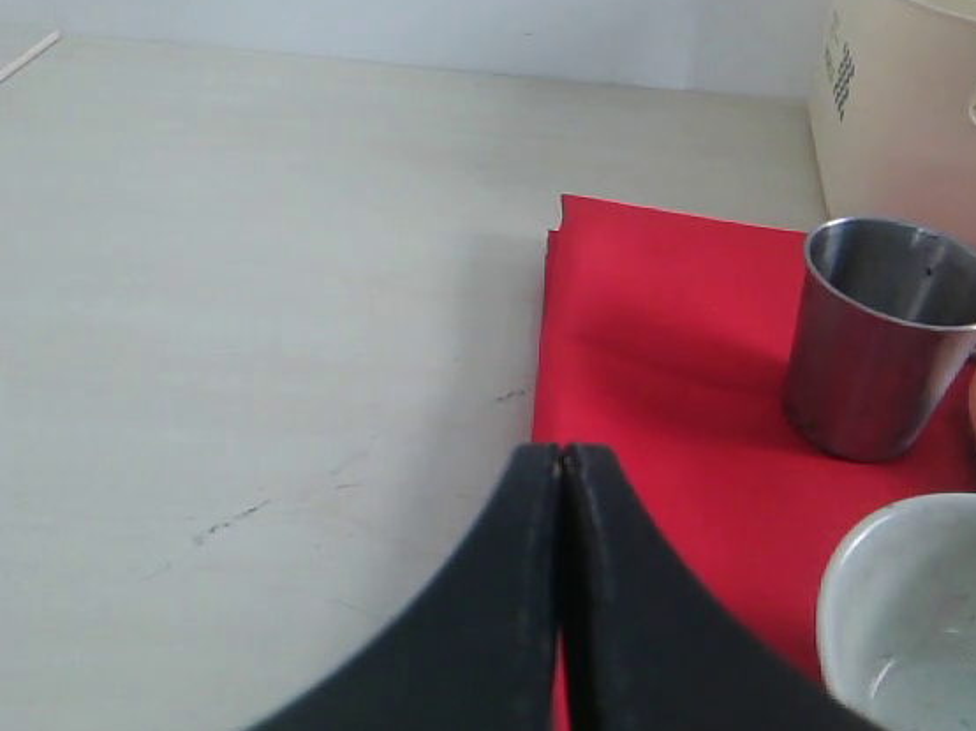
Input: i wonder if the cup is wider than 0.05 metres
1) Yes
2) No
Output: 1
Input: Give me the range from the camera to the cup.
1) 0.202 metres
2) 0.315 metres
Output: 2
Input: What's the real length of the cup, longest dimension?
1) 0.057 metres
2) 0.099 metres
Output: 2
